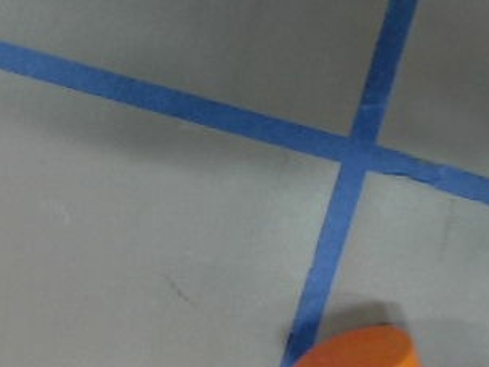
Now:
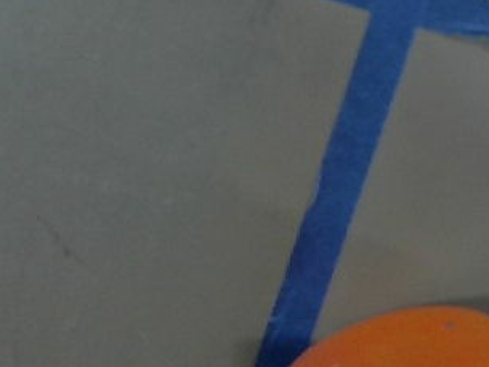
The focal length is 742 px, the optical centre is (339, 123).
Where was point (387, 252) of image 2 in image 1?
[354, 294]
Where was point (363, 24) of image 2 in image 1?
[337, 169]
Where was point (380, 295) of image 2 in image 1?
[351, 319]
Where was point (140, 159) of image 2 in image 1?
[216, 244]
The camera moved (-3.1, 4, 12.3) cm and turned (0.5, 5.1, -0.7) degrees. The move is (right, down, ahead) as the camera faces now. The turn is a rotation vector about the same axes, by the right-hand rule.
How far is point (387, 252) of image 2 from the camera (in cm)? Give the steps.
Same point in image 1: (354, 294)
Lens distortion: small
Without the rotation = (354, 294) rotated by (-0.5, -5.1, 0.7) degrees = (286, 301)
Disparity in x = 286 - 387 = -101 px
Pixels from centre = 286 - 339 = -53 px
Depth = (focal length · move right - pixels from centre · move ahead) / disparity = (742 · (-3.1) - (-53) · 12.3) / (-101) = (-2300.2 - (-651.9)) / (-101) = -1648.3 / (-101) = 16.3 cm
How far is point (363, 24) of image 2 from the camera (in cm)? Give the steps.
Same point in image 1: (337, 169)
Lens distortion: small
Without the rotation = (337, 169) rotated by (-0.5, -5.1, 0.7) degrees = (270, 175)
Disparity in y = 175 - 24 = 151 px
Pixels from centre = 175 - 123 = 52 px
Depth = (focal length · move down - pixels from centre · move ahead) / disparity = (742 · 4 - 52 · 12.3) / 151 = (2968 - 639.6) / 151 = 2328.4 / 151 = 15.4 cm
